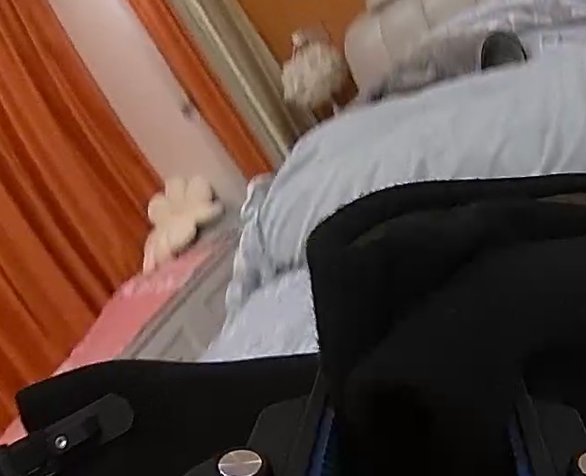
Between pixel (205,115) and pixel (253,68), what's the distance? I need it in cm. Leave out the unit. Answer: 33.5
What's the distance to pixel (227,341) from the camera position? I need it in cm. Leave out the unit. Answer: 115.9
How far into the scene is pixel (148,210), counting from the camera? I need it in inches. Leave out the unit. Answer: 104.3
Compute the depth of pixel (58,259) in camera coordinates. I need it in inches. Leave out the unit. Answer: 90.2
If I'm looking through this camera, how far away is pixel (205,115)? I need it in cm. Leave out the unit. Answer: 222.6
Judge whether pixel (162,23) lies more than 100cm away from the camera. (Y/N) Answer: Y
